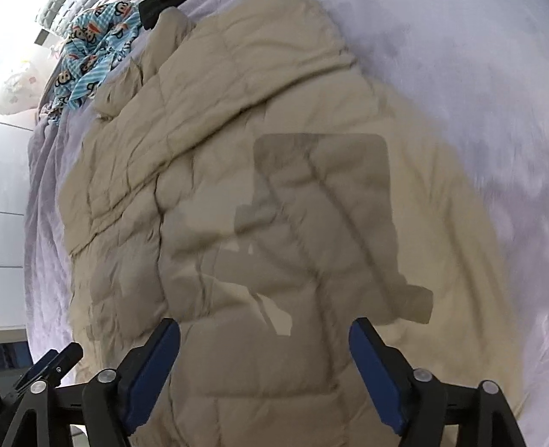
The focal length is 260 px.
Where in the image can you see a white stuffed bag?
(17,85)

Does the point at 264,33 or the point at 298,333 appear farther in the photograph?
the point at 264,33

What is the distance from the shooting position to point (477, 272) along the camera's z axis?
4.78 inches

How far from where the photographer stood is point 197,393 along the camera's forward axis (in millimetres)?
181

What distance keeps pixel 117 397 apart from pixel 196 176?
0.731 ft

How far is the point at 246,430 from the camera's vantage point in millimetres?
152

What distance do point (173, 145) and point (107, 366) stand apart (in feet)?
1.000

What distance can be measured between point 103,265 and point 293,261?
0.899 ft

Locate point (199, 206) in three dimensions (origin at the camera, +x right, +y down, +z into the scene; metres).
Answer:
(-0.068, -0.016, 0.236)

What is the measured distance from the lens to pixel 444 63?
0.166 meters

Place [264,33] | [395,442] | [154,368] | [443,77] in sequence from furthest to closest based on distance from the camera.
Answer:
[264,33] > [443,77] > [395,442] > [154,368]

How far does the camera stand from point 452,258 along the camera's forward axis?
0.133 metres

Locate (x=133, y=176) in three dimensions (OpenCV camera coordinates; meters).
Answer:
(-0.176, -0.063, 0.295)

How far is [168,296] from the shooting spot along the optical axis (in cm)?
23.2

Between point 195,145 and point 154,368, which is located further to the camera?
point 195,145

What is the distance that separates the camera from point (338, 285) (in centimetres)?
16.3

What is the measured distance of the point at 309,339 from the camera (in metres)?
0.160

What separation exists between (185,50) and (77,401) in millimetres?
360
